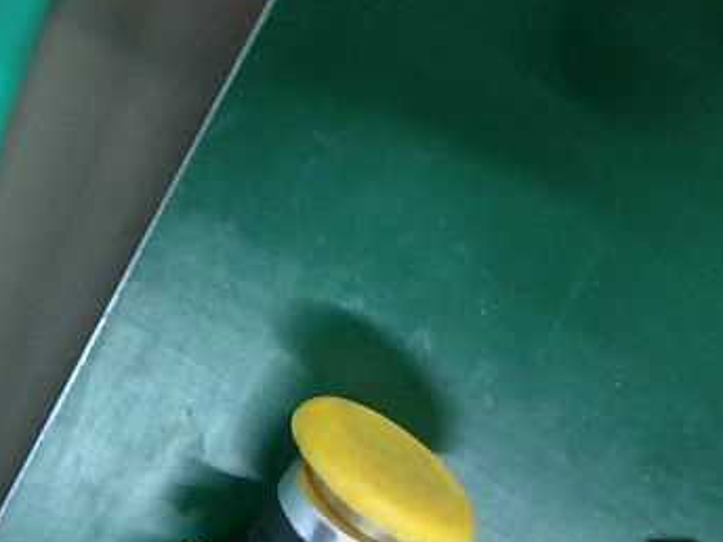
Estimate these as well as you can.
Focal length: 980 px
At full length, the yellow button near column 362, row 456 measures close to 0.039m.
Measured from the camera, the yellow button near column 362, row 456 is 0.179m away.
